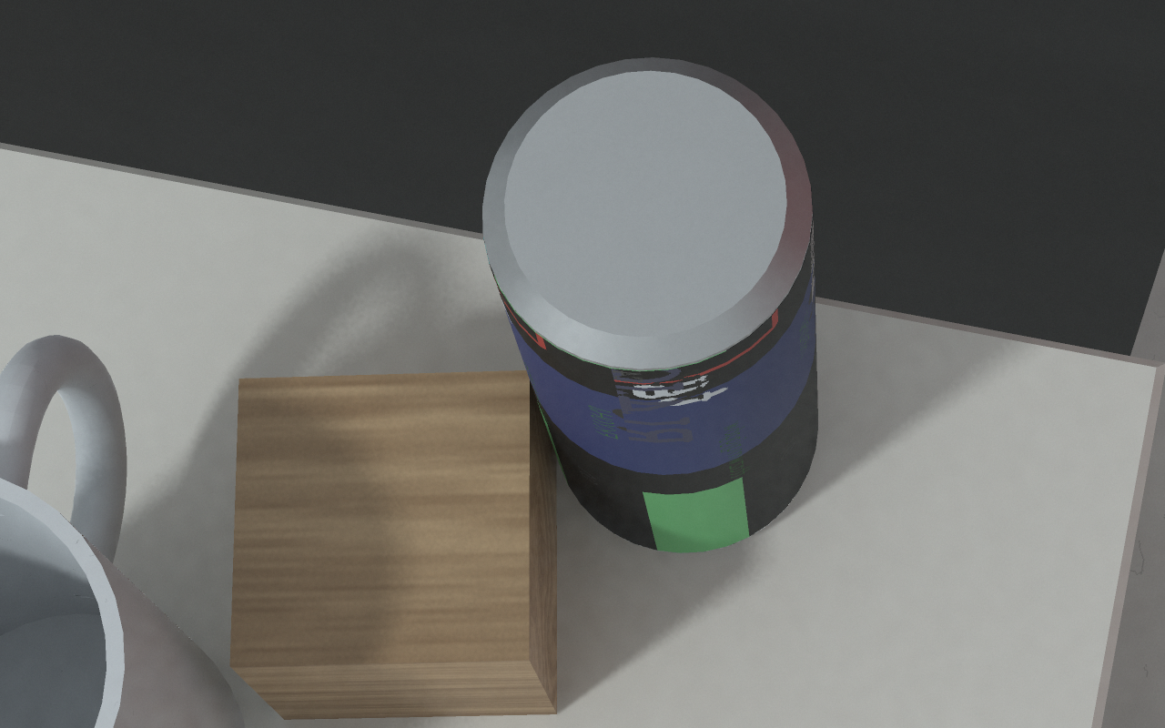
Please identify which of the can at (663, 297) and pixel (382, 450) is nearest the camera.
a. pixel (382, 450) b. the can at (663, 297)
b. the can at (663, 297)
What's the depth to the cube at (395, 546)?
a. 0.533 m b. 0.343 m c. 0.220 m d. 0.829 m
a. 0.533 m
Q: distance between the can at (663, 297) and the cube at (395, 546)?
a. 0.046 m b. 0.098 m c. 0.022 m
b. 0.098 m
